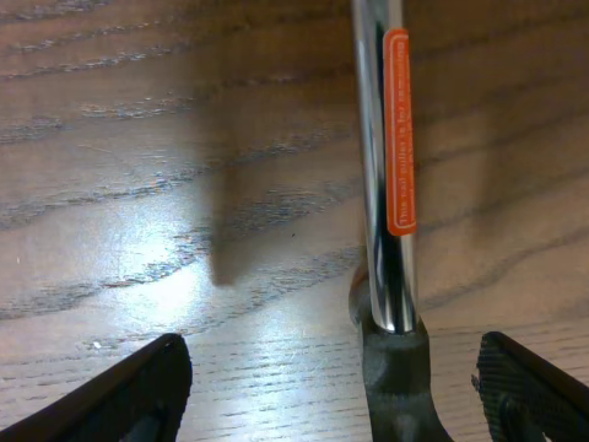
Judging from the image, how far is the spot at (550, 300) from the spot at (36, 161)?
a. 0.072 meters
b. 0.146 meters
b
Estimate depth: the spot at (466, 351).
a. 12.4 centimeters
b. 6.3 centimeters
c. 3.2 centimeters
a
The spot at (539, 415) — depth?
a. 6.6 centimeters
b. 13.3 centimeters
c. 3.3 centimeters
a
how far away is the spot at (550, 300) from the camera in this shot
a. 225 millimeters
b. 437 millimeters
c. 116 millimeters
c
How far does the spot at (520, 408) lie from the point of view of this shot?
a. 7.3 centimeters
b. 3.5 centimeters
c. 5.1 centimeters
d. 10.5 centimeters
a
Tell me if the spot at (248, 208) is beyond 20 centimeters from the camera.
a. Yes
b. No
b
